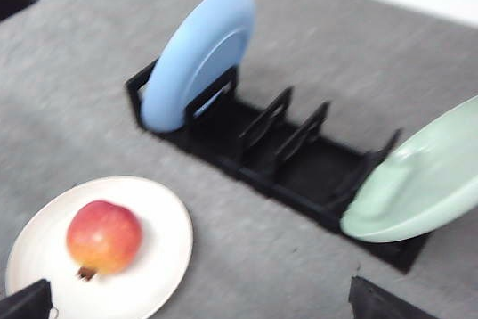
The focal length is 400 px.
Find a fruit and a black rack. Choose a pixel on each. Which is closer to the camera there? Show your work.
Fruit: at (105, 231), depth ≈ 39.4 cm
Black rack: at (301, 168), depth ≈ 50.7 cm
Comparison: 39.4 < 50.7
Answer: fruit
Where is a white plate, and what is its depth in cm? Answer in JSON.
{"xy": [101, 307], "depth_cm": 42.1}
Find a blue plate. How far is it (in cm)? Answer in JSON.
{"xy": [209, 42], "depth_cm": 43.2}
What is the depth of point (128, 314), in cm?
41.1
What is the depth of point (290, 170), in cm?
50.6
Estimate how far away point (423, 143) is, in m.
0.453
